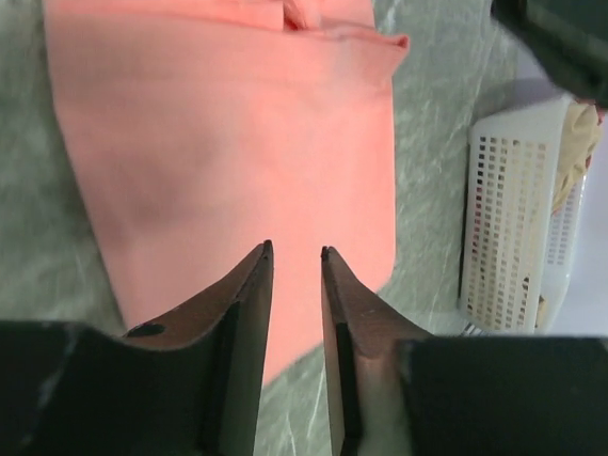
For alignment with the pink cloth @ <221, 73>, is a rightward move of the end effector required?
no
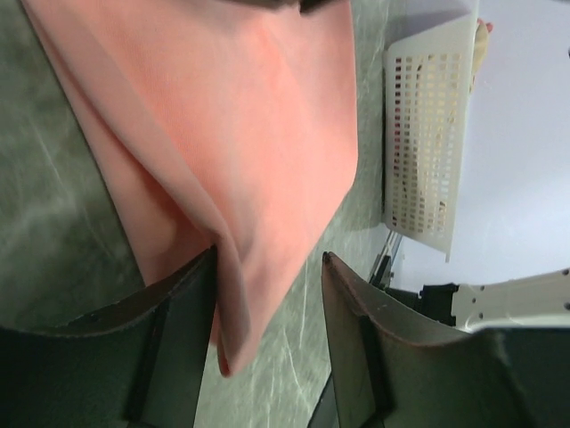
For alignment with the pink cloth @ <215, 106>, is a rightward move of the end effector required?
no
